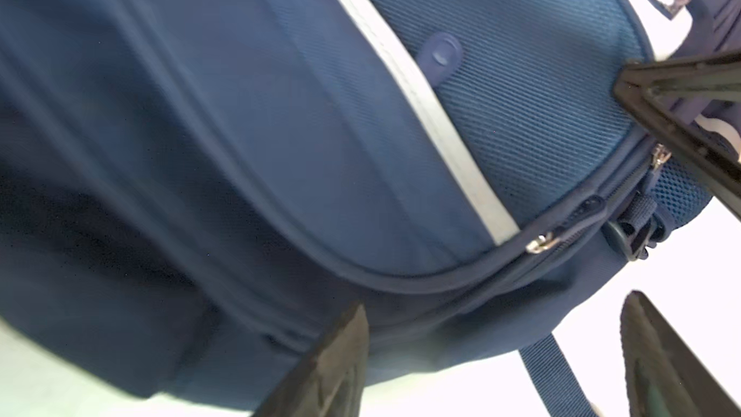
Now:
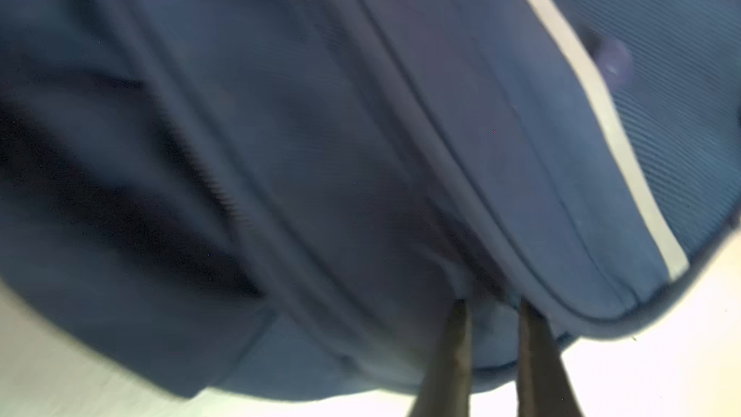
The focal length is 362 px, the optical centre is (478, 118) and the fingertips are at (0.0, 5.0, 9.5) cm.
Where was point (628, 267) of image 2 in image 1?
[446, 234]
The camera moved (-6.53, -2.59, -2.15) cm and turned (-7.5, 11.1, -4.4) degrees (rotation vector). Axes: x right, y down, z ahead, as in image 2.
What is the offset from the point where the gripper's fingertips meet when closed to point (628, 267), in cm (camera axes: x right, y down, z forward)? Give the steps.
Same point in image 1: (446, 234)
Lens distortion: small
Corrected for the turn = (446, 234) rotated by (7.5, -11.1, 4.4) degrees = (368, 181)
Shift in x = 368 - 628 = -260 px
Pixels from centre = 368 - 478 = -110 px
Depth = (focal length * move right - pixels from centre * move ahead) / shift = (362 * (-6.53) - (-110) * (-2.15)) / (-260) = (-2363.86 - 236.5) / (-260) = -2600.36 / (-260) = 10.0 cm
Right of the camera ~ 4.1 cm
Down from the camera ~ 3.9 cm
From the fingertips = (right, down, depth) - fingertips = (4.1, 3.9, 10.0) - (0.0, 5.0, 9.5) = (4.1, -1.1, 0.5) cm
Between the fingers? maybe
